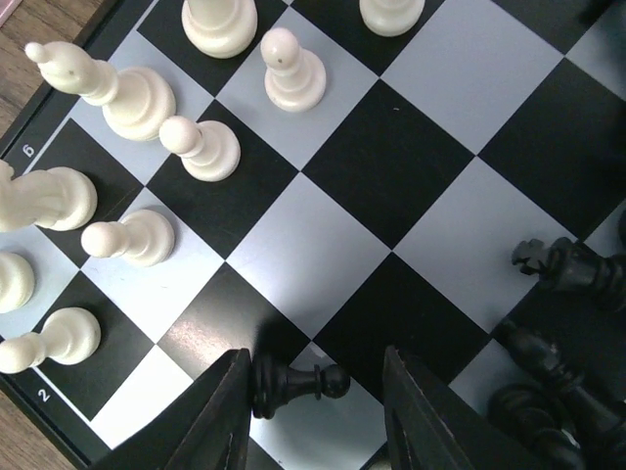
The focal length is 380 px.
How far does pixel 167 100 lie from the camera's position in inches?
3.98

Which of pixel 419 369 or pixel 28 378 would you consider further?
pixel 28 378

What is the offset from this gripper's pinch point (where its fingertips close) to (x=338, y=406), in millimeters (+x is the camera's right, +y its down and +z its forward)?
(6, 11, 5)

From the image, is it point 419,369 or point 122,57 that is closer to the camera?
point 419,369

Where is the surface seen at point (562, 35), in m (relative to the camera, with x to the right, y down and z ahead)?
(0.061, -0.049, 0.092)

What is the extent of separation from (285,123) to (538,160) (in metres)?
0.064

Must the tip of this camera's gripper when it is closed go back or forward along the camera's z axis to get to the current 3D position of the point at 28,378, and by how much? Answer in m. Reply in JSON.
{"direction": "forward", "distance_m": 0.018}

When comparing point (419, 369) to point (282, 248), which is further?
point (282, 248)

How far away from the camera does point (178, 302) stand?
0.106 meters

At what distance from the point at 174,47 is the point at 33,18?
0.219ft

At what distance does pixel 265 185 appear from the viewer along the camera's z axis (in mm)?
102

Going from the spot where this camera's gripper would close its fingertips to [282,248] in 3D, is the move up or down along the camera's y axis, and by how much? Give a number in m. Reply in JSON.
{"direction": "up", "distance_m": 0.031}

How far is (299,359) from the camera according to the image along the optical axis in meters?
0.101

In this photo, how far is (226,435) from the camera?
77mm

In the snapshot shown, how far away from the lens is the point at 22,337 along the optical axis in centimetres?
9.2

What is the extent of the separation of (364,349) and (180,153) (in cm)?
6.6

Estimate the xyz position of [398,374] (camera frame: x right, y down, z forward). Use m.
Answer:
(0.019, 0.030, 0.082)

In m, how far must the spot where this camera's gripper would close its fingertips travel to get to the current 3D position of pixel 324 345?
0.008

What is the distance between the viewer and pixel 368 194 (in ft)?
0.323

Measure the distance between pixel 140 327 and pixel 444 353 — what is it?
8.3 cm

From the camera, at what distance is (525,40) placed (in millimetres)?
93

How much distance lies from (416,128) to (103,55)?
9.1 centimetres

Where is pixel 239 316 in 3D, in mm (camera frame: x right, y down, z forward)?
(-20, 22, 103)

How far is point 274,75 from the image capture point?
91mm
